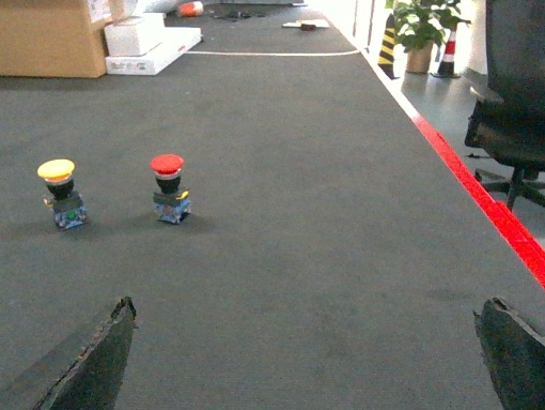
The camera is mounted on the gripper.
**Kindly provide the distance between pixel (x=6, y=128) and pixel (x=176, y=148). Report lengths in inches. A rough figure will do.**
The 3D distance between pixel (x=6, y=128) and pixel (x=176, y=148) comes to 14 in.

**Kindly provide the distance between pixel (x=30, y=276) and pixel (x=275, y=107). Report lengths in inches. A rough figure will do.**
The 3D distance between pixel (x=30, y=276) and pixel (x=275, y=107) comes to 25 in.

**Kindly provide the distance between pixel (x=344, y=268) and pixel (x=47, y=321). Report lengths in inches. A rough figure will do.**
The 3D distance between pixel (x=344, y=268) and pixel (x=47, y=321) comes to 12 in.

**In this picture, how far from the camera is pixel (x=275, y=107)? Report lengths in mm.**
The camera is separated from pixel (x=275, y=107) by 956 mm.

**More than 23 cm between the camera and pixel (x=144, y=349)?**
Yep.

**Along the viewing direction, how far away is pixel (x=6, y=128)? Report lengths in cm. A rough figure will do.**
The distance between the lens and pixel (x=6, y=128) is 82 cm.

